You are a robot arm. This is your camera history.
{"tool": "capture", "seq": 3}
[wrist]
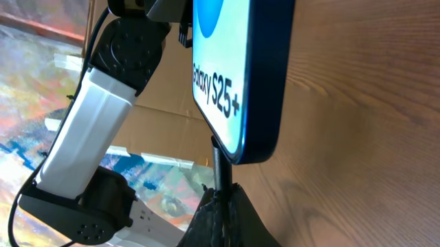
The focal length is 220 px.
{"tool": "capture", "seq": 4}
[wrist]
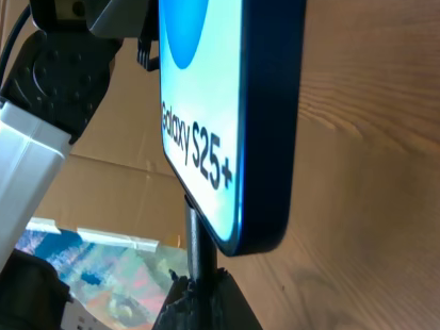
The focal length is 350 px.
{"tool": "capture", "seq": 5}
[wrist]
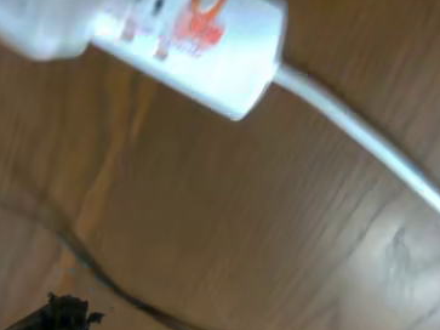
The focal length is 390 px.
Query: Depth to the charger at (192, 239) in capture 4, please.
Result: 82 mm.
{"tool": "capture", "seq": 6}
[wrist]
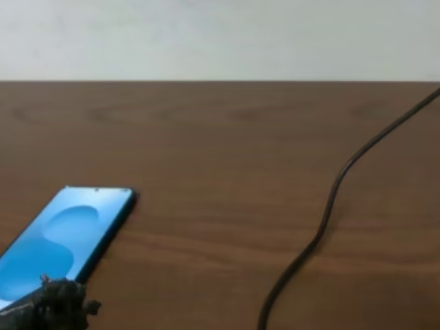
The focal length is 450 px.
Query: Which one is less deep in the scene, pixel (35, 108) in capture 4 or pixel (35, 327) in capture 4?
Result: Pixel (35, 108) in capture 4.
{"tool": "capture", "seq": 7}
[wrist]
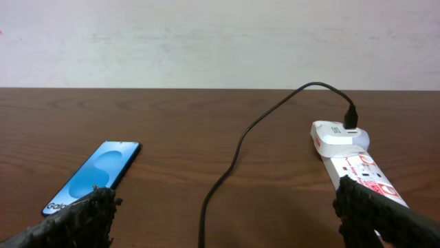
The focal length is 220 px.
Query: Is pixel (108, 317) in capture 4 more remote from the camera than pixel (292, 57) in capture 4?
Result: Yes.
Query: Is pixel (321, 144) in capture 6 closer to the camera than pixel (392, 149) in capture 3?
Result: No.
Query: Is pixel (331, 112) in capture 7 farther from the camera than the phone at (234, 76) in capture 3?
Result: Yes.
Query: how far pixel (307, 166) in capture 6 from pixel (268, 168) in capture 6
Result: 38 mm.
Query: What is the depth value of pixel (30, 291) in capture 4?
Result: 311 mm.
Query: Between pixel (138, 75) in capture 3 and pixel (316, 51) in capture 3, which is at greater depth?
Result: Pixel (316, 51) in capture 3.
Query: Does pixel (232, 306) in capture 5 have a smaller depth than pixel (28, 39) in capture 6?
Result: Yes.
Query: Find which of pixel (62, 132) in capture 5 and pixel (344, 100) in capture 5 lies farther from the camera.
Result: Pixel (62, 132) in capture 5.
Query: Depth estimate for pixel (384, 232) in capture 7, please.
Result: 68 mm.
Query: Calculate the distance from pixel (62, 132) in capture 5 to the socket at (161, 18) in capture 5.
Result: 124 mm.
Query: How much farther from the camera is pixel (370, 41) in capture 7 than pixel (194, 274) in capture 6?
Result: 182 mm.
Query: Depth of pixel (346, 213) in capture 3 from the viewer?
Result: 335 mm.
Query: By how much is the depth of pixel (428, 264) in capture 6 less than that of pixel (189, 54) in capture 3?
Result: 555 mm.
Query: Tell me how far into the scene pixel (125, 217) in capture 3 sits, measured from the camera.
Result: 346 mm.
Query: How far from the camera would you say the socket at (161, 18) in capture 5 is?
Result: 216 mm.
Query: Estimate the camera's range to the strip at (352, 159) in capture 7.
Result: 308 mm.
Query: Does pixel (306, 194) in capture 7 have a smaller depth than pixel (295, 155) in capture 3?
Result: Yes.
